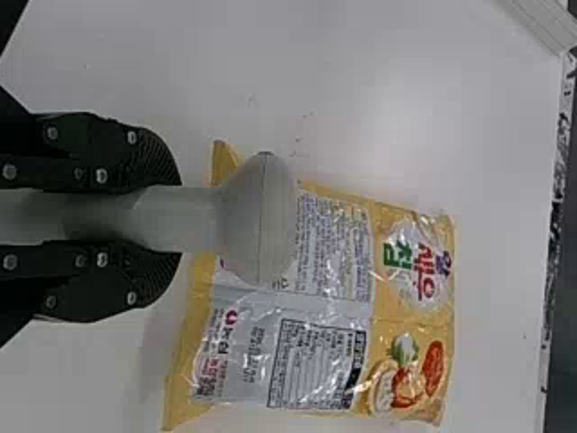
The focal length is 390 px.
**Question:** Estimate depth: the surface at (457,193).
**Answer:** The camera is 0.428m from the surface at (457,193).

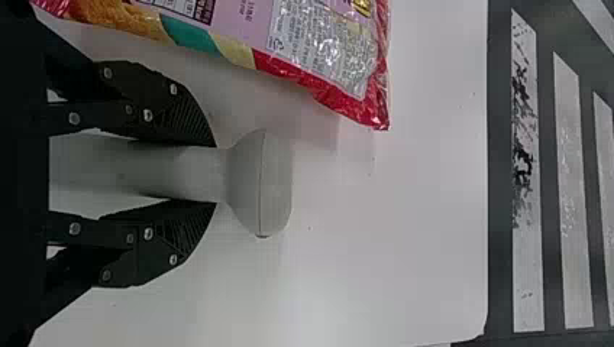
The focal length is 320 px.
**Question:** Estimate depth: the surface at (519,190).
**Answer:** The camera is 2.066m from the surface at (519,190).

